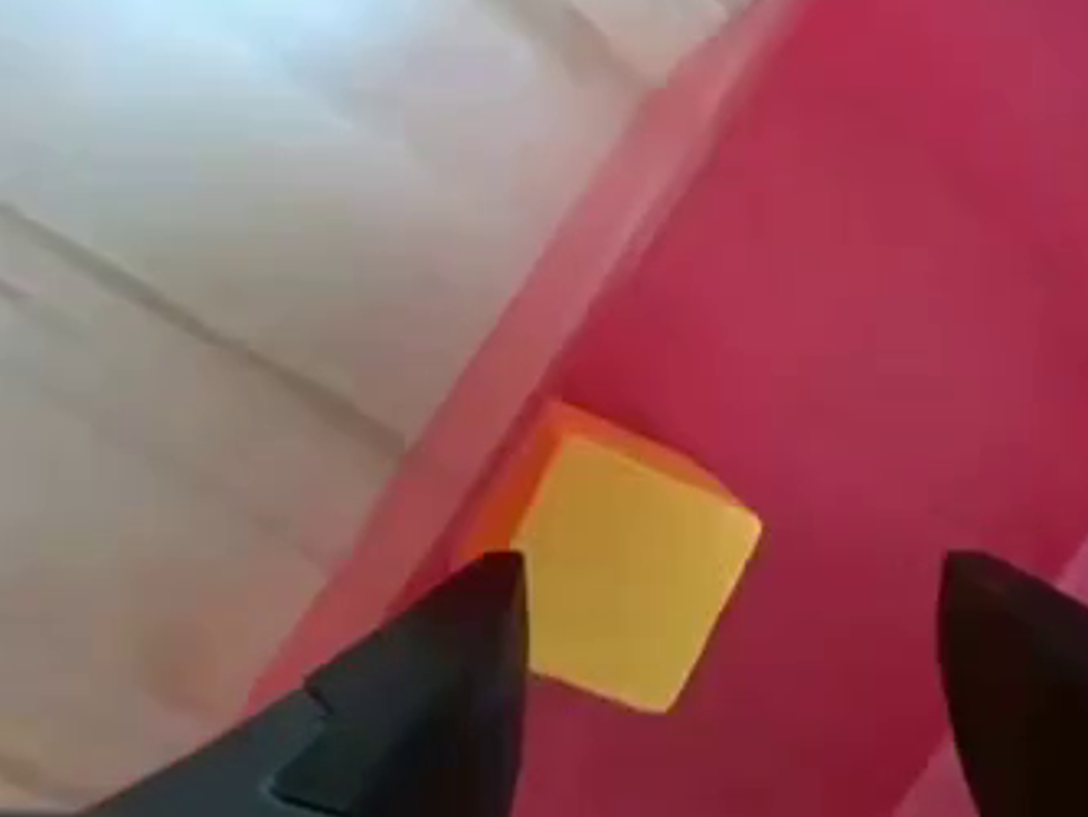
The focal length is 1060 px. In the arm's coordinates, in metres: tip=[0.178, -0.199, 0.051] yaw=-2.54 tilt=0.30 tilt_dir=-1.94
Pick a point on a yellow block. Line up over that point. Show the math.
Yellow block: at (622, 599)
Spot straight below the gripper: (661, 524)
Error right in the image ≈ -0.005 m
Error up in the image ≈ -0.010 m
Image right, in the arm's axes = (cos(yaw), sin(yaw)) = (cos(-2.54), sin(-2.54)) = (-0.824, -0.566)
Image up, in the arm's axes = (-sin(yaw), cos(yaw)) = (0.566, -0.824)
Move = error right · image right + error up · image up = -0.005 · (-0.824, -0.566) + (-0.010) · (0.566, -0.824) = (-0.002, 0.011) m
Goal = tip + move = (0.178, -0.199) + (-0.002, 0.011) = (0.176, -0.188) m
Length of the move = √((-0.002)² + 0.011²) = 0.011 m
Lined up already (within 0.02 m)? 0.011 < 0.02, so yes
